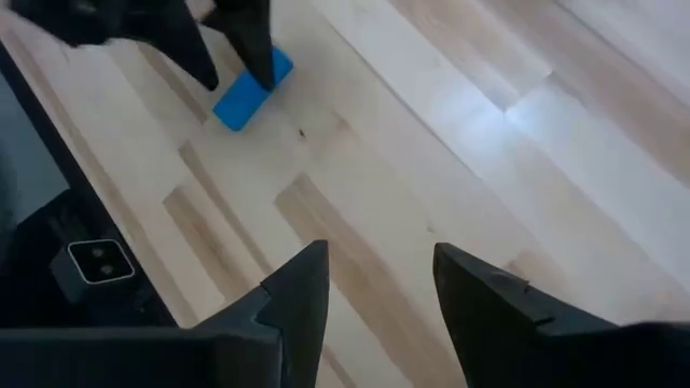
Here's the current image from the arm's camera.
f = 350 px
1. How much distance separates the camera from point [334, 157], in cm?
~28 cm.
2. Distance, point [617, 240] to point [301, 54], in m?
~0.27 m.
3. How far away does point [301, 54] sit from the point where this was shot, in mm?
~292 mm.
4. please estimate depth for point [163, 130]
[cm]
~33 cm.
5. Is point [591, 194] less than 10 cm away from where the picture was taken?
No.
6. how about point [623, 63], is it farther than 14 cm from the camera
Yes.
